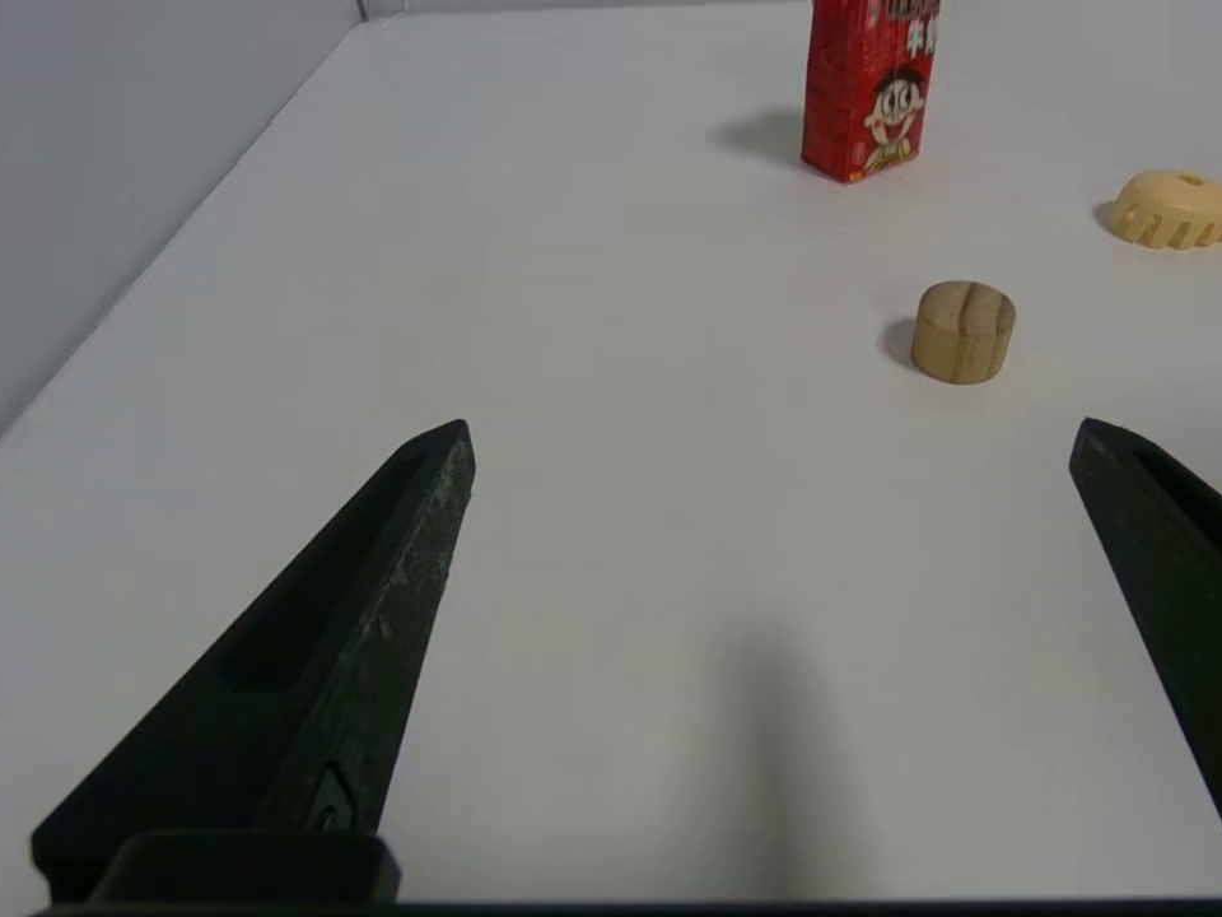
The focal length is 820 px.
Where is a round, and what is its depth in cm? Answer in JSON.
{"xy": [965, 330], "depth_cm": 26.3}
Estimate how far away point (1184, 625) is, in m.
0.094
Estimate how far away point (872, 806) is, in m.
0.183
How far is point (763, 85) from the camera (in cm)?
43.9
